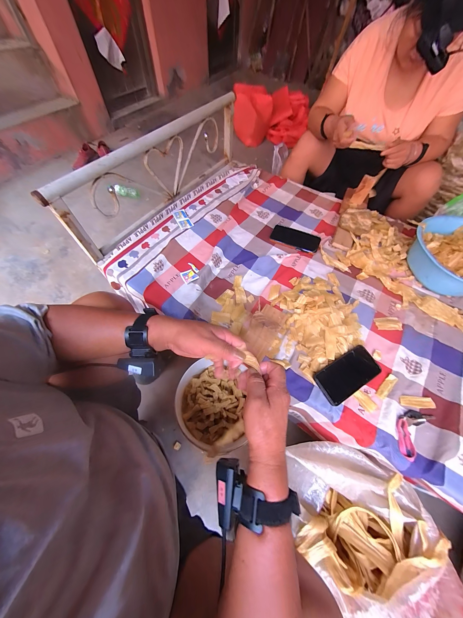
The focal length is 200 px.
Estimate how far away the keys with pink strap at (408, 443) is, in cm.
43.5
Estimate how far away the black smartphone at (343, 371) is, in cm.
48.5
